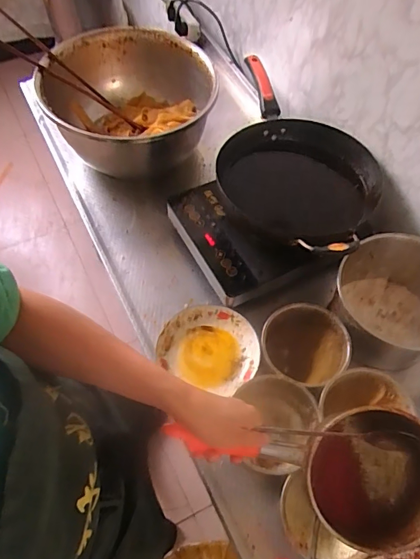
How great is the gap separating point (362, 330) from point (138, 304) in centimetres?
43.5

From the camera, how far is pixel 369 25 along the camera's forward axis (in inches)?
31.23

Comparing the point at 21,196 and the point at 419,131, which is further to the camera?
the point at 21,196

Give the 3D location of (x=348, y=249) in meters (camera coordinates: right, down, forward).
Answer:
(0.231, -0.047, 0.708)

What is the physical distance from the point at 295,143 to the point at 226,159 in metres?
0.162

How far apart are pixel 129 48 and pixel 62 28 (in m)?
0.464

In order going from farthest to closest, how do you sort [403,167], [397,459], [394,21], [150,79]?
[150,79]
[403,167]
[394,21]
[397,459]

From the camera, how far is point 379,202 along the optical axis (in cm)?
85.7

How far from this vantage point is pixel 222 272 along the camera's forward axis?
0.826 meters

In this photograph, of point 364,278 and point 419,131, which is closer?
point 419,131

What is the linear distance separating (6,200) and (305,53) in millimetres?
1402

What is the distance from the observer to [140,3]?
1.881m

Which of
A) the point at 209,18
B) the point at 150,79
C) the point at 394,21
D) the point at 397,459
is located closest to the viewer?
the point at 397,459

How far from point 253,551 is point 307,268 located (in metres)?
0.514

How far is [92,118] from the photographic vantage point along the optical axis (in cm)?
114.2

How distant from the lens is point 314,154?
0.964m

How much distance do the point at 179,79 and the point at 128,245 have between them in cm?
45.0

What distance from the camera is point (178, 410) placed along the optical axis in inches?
16.24

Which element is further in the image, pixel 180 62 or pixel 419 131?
pixel 180 62

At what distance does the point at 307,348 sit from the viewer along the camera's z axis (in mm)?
783

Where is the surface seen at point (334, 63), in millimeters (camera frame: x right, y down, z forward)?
(254, -430, 900)

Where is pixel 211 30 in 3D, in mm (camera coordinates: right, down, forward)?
(8, -716, 1316)

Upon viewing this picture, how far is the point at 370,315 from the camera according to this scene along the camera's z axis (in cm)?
84.0
